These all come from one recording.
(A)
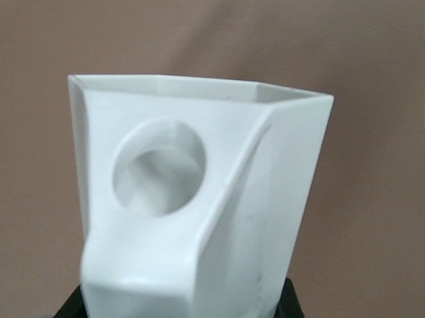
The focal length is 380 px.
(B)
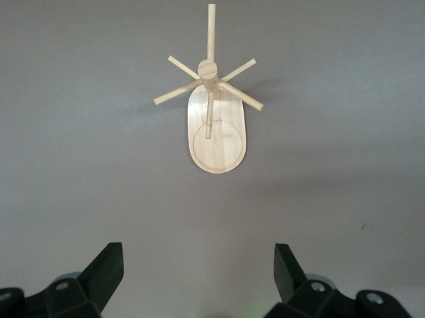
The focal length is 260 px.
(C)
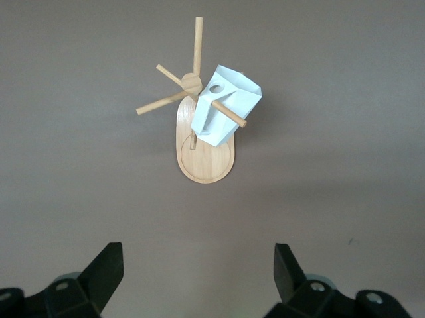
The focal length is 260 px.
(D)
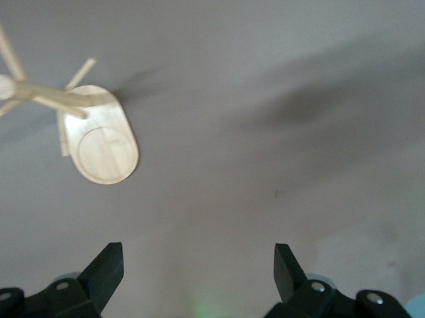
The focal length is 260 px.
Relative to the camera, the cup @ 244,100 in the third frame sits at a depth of 37 cm.
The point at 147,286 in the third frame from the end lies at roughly 69 cm from the camera.
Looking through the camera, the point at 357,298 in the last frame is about 10 cm away.
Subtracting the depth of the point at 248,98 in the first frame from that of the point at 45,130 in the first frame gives 34 cm.
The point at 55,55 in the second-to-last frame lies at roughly 60 cm from the camera.
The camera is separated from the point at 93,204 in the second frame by 66 cm.
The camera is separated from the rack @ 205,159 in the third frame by 61 cm.
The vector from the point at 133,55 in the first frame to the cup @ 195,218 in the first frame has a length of 50 cm.
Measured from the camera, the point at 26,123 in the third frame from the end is 63 cm away.
